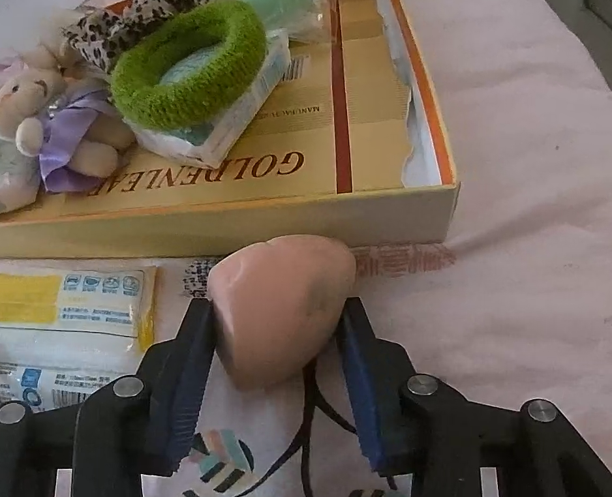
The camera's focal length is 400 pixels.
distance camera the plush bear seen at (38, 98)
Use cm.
17.4 cm
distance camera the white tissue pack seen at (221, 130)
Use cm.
16.4 cm
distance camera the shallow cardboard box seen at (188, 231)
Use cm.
14.0 cm
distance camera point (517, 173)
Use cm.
15.0 cm
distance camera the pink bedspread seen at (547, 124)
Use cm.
15.9 cm
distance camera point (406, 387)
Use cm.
8.2 cm
